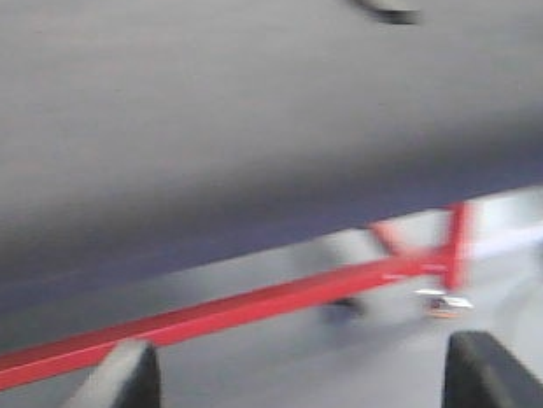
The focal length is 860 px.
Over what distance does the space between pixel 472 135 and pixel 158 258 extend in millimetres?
275

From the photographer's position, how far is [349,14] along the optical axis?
94.5 centimetres

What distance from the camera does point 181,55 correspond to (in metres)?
0.863

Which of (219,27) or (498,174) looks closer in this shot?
(498,174)

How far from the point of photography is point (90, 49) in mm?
856

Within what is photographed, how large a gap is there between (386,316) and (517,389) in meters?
1.503

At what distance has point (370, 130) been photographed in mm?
705

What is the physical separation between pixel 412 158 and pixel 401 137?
0.028 m

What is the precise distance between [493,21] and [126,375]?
0.869m

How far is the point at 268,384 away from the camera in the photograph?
4.810 ft

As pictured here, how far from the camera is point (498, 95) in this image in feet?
2.486

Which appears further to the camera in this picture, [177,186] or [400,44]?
[400,44]

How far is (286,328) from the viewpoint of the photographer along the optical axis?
1.574m

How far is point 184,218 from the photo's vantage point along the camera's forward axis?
24.16 inches

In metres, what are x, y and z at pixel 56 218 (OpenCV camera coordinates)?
(-0.151, 0.010, 0.617)

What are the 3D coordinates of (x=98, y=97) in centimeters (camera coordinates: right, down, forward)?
(-15.0, -9.3, 75.9)

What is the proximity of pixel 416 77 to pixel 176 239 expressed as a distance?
0.990 ft

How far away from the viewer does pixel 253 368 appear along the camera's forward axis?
1.497m

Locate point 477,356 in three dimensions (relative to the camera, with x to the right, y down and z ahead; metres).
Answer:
(0.027, 0.020, 0.112)

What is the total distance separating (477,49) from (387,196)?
27.9 cm
